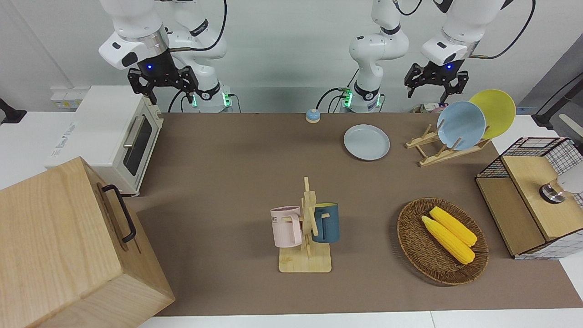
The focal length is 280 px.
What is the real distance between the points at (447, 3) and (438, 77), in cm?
18.4
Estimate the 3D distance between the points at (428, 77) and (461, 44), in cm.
13.2
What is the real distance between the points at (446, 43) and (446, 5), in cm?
8.1
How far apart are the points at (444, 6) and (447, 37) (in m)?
0.07
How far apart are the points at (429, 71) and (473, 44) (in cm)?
12.2
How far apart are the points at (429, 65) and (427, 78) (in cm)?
4.1
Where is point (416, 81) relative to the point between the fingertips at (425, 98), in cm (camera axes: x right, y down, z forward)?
-4.0, -4.0, -3.3
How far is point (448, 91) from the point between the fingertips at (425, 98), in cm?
6.6
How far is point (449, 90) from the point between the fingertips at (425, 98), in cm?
6.9
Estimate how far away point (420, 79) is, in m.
0.77
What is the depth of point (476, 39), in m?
0.61
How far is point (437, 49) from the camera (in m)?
0.64
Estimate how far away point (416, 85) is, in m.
0.78
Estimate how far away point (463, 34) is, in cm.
61.0
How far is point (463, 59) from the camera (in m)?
0.68
